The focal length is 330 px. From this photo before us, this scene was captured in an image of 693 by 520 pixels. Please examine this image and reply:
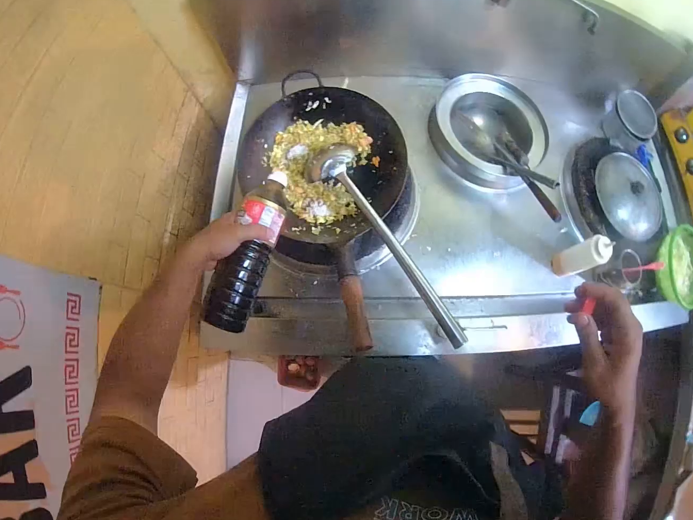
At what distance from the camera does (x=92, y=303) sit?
0.574m

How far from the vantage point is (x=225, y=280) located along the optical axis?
1.531ft

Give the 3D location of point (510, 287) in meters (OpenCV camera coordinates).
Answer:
(0.378, 0.062, 0.688)

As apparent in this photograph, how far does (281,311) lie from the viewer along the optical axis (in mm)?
737

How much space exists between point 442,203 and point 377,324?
1.048 ft

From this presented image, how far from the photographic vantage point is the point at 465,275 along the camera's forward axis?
69.6 centimetres

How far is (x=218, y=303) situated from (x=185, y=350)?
2.113 feet

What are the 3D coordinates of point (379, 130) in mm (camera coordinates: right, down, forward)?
(73, -284, 677)

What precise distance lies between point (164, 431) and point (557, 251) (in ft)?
3.936

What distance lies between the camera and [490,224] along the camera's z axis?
72.0cm

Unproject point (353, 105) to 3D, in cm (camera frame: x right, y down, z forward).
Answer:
(1.9, -35.0, 68.6)

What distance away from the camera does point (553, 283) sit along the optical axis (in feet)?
2.228

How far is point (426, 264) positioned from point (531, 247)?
274 millimetres

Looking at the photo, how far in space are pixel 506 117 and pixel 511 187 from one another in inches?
7.20

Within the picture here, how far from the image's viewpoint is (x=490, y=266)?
696 millimetres

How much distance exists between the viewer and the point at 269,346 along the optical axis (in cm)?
132.8

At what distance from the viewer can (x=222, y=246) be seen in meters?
0.443
